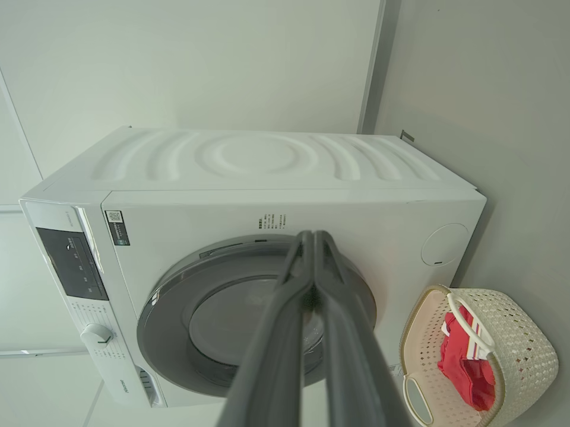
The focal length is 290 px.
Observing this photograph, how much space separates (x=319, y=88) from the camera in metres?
0.991

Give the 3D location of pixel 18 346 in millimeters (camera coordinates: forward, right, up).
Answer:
(1381, -1292, -639)

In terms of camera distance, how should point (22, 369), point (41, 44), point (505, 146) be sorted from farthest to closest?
point (22, 369)
point (41, 44)
point (505, 146)

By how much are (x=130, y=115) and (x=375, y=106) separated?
845 mm

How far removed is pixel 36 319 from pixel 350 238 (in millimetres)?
1546

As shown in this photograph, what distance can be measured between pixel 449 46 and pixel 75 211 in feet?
2.855

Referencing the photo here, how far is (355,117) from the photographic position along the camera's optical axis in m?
1.049

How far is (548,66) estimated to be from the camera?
0.456m

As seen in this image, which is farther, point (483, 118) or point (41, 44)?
point (41, 44)

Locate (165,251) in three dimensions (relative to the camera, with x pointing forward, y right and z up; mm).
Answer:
(496, -200, -64)

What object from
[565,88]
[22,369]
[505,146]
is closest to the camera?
[565,88]

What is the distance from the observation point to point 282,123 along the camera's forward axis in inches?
40.66

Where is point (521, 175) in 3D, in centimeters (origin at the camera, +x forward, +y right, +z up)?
(49.6, 42.2, 6.9)

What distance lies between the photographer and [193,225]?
1.589ft

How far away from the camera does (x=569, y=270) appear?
39.6 cm

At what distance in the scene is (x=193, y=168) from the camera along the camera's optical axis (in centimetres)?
57.2

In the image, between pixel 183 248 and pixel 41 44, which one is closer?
pixel 183 248

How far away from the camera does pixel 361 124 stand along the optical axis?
3.487ft

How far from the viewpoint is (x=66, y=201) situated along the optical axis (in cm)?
43.4

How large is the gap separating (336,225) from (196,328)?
1.125 ft

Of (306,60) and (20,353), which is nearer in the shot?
(306,60)

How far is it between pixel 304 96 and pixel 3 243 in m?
1.262

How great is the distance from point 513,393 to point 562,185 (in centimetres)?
32.3
